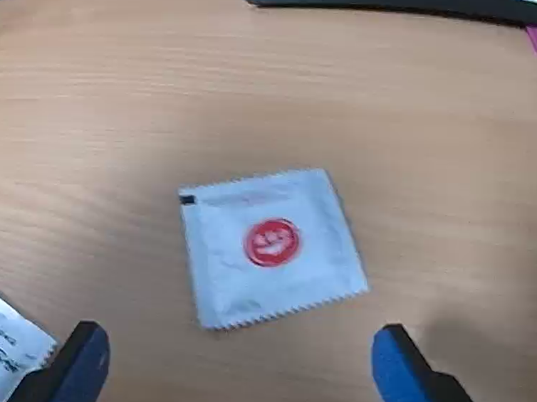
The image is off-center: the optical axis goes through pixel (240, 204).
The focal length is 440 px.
### With axes x right, y down, z forward, give the vector in cm that goes from the camera to the red round logo.
[1.5, 1.5, 17.3]

